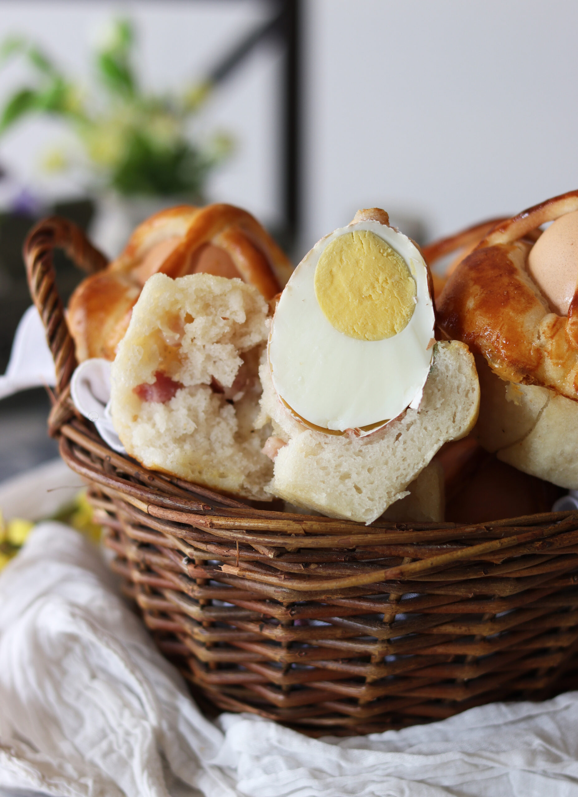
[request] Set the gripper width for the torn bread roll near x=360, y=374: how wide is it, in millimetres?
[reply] 55 mm
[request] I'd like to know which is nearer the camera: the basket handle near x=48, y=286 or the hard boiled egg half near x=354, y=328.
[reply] the hard boiled egg half
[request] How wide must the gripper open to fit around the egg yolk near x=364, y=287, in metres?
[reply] 0.029 m
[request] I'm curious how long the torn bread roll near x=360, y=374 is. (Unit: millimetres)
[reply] 79 mm
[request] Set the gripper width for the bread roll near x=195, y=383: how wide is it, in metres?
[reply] 0.040 m
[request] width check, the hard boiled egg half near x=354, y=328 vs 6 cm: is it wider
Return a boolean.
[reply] false
